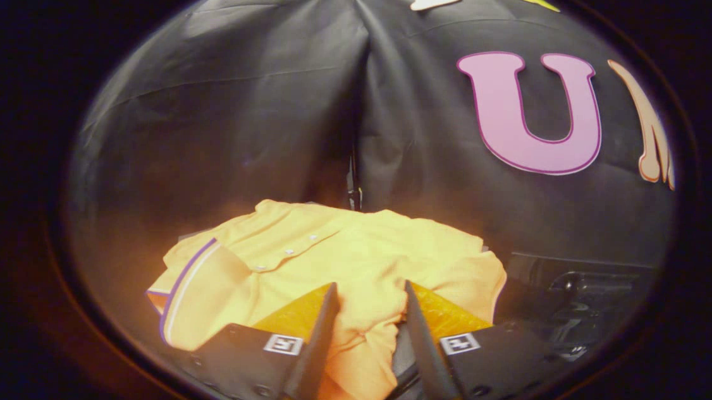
Need depth of point column 429, row 158 from the camera. Answer in meters. Reply in plain English.
Point column 429, row 158 sits about 0.464 metres away.
Need depth of point column 348, row 103 from the camera. Answer in meters. Reply in plain English.
Point column 348, row 103 sits about 0.461 metres away.
Need depth of point column 406, row 206 from the camera. Answer in meters. Reply in plain English.
Point column 406, row 206 sits about 0.536 metres away.
Need depth of point column 548, row 213 from the camera. Answer in meters. Reply in plain English.
Point column 548, row 213 sits about 0.272 metres away.
Need depth of point column 283, row 64 from the camera. Answer in meters. Reply in plain English.
Point column 283, row 64 sits about 0.374 metres away.
Need depth of point column 394, row 184 from the camera. Answer in meters. Reply in plain English.
Point column 394, row 184 sits about 0.523 metres away.
Is the camera more than 0.6 metres away from point column 233, row 113?
no
